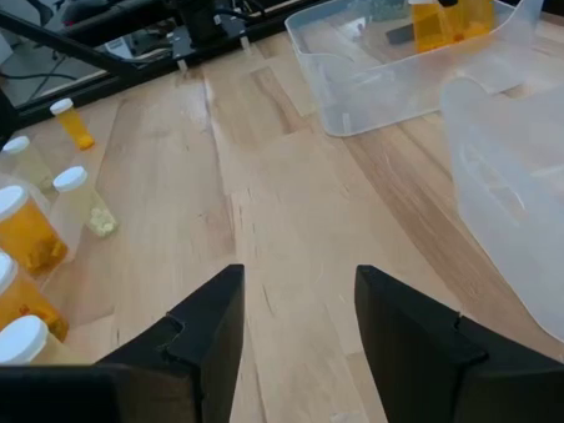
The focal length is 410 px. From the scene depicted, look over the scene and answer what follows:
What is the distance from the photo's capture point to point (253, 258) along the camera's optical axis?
27.9 centimetres

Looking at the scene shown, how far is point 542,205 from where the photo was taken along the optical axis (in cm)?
15.4

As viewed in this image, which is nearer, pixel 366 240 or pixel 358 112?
pixel 366 240

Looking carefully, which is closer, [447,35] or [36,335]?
[36,335]

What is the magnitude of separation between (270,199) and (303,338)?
0.134 metres

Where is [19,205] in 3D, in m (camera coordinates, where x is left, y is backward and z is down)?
(0.205, -0.306, -0.005)

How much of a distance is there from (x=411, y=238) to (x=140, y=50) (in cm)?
84.4

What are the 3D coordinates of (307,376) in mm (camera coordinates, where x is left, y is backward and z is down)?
(-13, -205, 83)

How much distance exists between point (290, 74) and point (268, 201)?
25.4 centimetres

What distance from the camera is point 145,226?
1.138 ft

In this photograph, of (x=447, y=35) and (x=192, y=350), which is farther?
(x=447, y=35)

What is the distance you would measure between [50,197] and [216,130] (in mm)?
200

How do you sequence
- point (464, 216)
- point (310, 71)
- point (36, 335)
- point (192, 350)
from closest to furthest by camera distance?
point (192, 350) → point (36, 335) → point (464, 216) → point (310, 71)

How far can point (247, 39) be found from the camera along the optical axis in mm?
653

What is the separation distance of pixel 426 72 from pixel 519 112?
8.8 centimetres

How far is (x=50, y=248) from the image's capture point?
0.336 meters

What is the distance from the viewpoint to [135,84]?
666mm

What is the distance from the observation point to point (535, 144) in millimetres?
286

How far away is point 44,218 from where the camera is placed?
33.2cm

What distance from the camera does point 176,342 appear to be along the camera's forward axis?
0.063 m

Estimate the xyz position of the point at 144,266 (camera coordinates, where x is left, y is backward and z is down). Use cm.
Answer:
(10.6, -30.6, 4.2)

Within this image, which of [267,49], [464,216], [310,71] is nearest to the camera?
[464,216]

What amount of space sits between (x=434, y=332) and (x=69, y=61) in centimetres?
84.7
